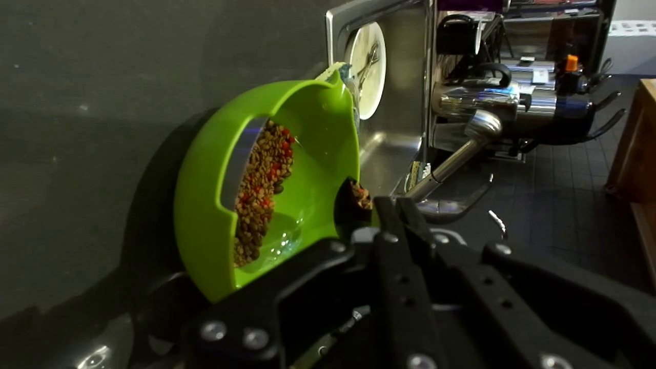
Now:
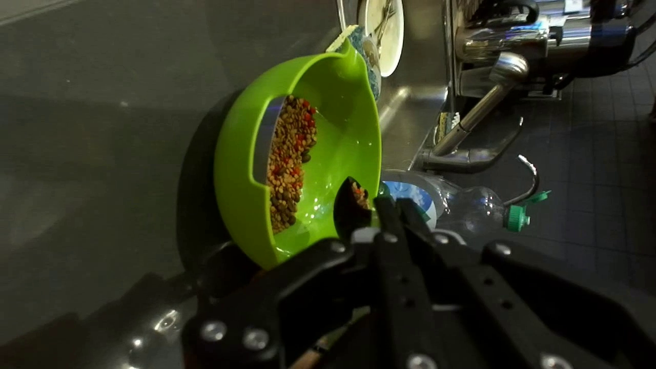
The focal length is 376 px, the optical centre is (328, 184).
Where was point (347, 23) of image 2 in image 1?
[335, 60]
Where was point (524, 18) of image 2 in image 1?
[496, 82]
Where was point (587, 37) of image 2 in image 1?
[552, 107]
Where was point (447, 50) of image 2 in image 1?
[424, 102]
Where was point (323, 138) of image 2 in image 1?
[299, 170]
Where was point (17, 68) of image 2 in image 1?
out of view
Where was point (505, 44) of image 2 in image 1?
[477, 104]
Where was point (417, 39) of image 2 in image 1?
[397, 88]
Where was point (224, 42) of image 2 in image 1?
[207, 56]
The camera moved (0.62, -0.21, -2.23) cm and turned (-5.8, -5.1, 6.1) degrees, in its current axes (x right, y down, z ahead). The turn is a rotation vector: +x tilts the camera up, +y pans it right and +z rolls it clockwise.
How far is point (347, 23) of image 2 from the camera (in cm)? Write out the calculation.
Same point in image 1: (335, 60)
Lens distortion: small
Corrected for the turn = (335, 60) rotated by (5.8, 5.1, -6.1) degrees = (354, 14)
Shift in y = 14 − 23 = -9 px, too small to triangulate
Estimated depth ≈ 47.8 cm
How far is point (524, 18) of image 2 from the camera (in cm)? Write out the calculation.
Same point in image 1: (496, 82)
Lens distortion: small
Corrected for the turn = (496, 82) rotated by (5.8, 5.1, -6.1) degrees = (530, 13)
Shift in x = 530 − 524 = 6 px, too small to triangulate
Estimated depth ≈ 93.2 cm
